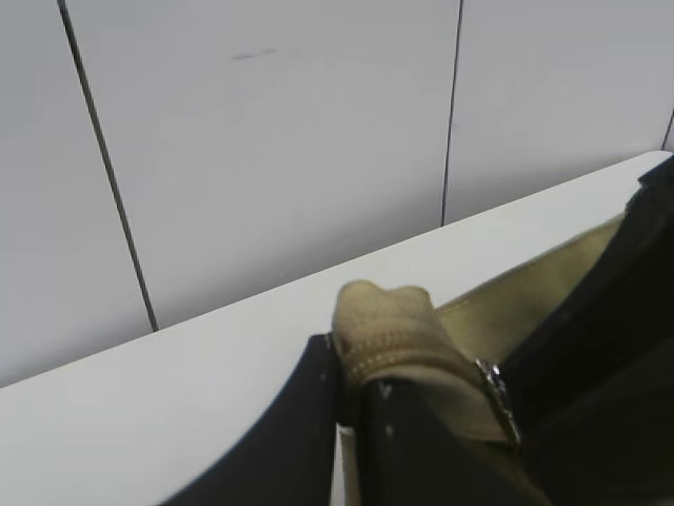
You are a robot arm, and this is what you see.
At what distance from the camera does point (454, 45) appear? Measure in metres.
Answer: 0.543
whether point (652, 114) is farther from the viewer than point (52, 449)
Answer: yep
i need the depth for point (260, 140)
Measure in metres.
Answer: 0.478
